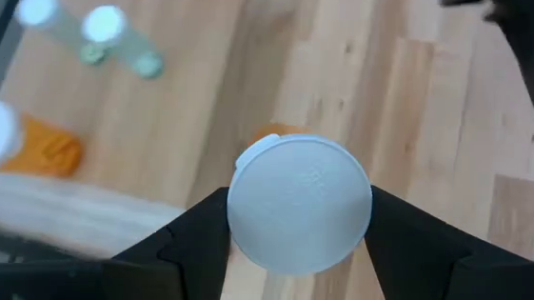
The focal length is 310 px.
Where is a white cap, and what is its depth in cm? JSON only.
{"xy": [299, 202], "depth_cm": 9.1}
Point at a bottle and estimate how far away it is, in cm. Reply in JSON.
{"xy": [107, 30], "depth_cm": 19.5}
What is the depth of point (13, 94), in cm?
26.6
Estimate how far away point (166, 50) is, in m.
0.255
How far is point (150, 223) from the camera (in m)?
0.224
